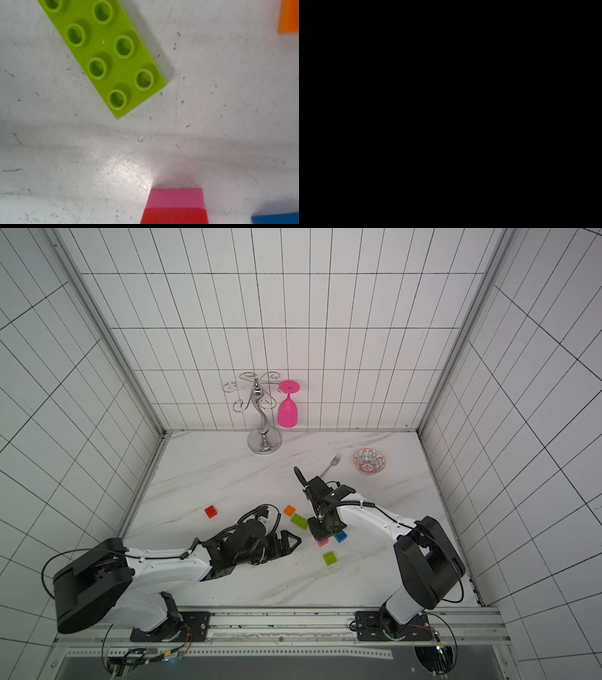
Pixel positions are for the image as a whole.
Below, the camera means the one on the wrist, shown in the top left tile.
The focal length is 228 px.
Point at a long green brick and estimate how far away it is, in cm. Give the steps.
Position in the image: (102, 36)
Endpoints: (73, 54), (128, 17)
Size in pixels = sqrt((128 - 73)^2 + (54 - 17)^2) = 66 px
True size ≈ 3.1 cm
Depth = focal length * true size / size in pixels = 228 * 3.1 / 66 = 10.7 cm
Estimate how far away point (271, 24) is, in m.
0.109
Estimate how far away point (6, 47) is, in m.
0.121
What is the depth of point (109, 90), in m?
0.113
